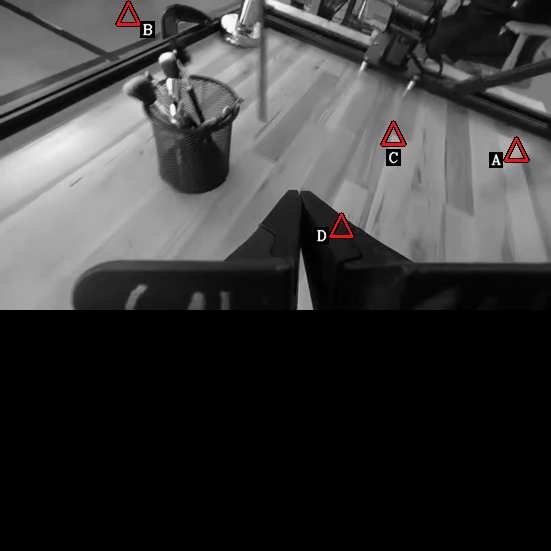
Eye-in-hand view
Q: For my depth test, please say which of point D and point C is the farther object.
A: point C
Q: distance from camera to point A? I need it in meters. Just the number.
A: 0.503
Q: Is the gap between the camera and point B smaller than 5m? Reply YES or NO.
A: YES
